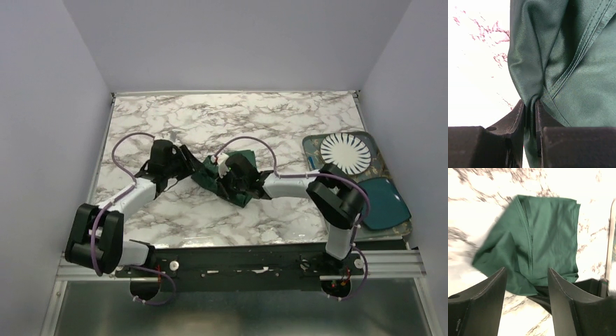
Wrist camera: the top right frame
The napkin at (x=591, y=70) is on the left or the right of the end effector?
right
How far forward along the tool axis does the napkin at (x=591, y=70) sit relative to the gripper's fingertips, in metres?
0.018
